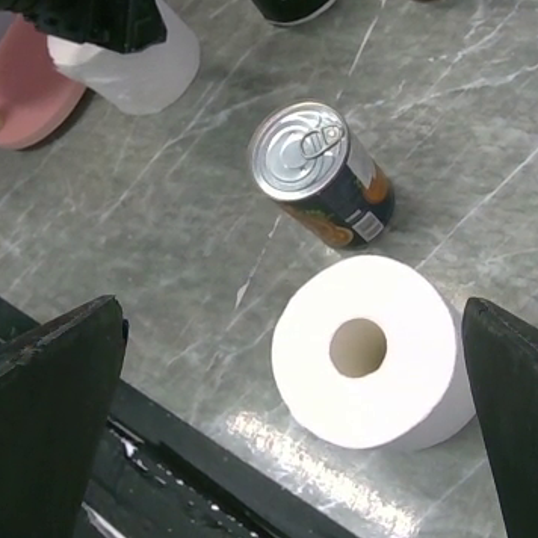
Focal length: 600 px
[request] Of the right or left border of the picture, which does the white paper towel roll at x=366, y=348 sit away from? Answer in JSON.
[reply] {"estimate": "left"}
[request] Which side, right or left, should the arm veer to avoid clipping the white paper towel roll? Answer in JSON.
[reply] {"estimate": "left"}
